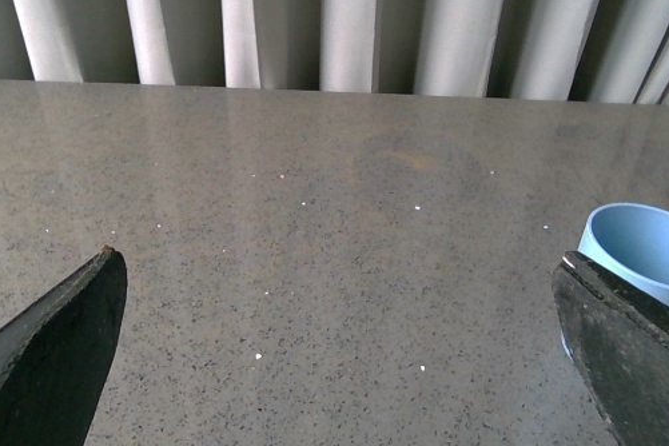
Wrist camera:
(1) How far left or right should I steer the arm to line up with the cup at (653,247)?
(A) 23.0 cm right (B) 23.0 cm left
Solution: (A) 23.0 cm right
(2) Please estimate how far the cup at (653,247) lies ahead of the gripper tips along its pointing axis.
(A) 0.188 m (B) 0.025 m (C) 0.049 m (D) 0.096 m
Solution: (A) 0.188 m
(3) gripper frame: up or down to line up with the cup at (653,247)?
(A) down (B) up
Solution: (A) down
